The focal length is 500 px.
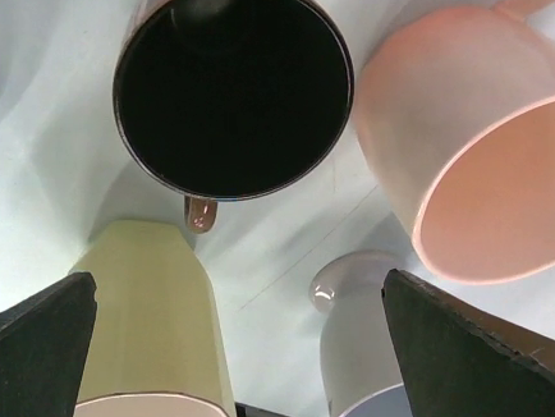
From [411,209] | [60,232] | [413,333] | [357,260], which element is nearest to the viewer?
[413,333]

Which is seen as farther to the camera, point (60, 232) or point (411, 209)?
point (60, 232)

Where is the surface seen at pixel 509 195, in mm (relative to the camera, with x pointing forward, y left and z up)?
(232, -104, 6)

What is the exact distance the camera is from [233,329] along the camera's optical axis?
0.347 metres

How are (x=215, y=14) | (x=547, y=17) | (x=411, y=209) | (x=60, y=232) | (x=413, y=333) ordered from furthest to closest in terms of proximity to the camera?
(x=60, y=232) > (x=547, y=17) > (x=215, y=14) > (x=411, y=209) > (x=413, y=333)

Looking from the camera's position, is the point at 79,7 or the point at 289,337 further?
the point at 289,337

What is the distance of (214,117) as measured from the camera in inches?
7.44

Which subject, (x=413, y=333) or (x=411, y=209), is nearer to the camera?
(x=413, y=333)

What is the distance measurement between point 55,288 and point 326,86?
9.6cm

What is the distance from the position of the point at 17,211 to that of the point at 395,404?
0.241 m

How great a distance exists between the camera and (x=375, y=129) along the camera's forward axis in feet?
0.688

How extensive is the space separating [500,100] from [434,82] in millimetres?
30

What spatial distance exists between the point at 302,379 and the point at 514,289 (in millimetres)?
175

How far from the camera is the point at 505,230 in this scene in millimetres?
222

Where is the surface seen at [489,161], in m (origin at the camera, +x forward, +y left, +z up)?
(0.247, -0.101, 0.022)

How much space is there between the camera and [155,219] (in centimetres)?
26.9

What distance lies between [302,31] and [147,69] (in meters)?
0.054

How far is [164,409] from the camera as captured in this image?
0.645 feet

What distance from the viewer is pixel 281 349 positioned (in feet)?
1.227

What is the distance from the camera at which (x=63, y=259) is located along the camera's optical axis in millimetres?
276

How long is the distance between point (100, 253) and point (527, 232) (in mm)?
193

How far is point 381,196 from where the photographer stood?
0.289 m

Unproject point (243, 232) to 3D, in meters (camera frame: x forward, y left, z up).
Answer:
(0.288, 0.020, -0.014)
